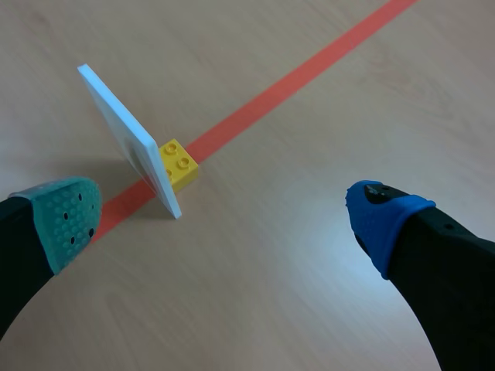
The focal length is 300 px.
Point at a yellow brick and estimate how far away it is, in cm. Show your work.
Position in the image: (181, 168)
Endpoints: (164, 145), (189, 182)
Apparent size = sqrt((189 - 164)**2 + (182 - 145)**2) = 45 px
Physical size ~ 3.6 cm
Distance from the camera = focal length * physical size / apparent size = 300 * 3.6 / 45 = 24.0 cm
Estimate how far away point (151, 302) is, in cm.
22.2
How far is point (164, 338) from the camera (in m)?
0.22
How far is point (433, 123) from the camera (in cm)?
29.9
